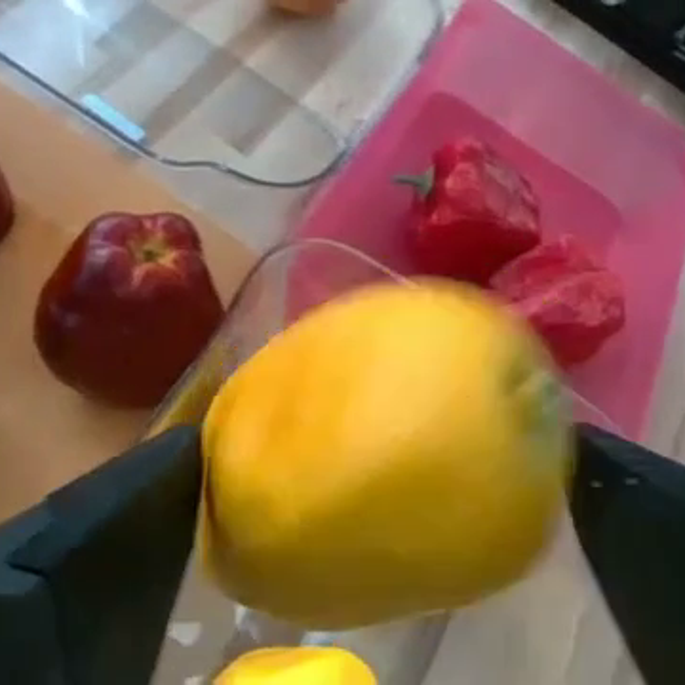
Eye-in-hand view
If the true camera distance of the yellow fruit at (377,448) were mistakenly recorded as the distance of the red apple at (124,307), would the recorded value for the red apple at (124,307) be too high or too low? too low
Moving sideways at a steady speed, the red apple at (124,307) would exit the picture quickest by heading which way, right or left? left
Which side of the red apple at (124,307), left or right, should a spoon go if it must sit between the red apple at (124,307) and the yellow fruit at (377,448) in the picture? right
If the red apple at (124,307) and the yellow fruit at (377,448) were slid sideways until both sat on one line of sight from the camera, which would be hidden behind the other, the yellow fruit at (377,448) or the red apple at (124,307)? the red apple
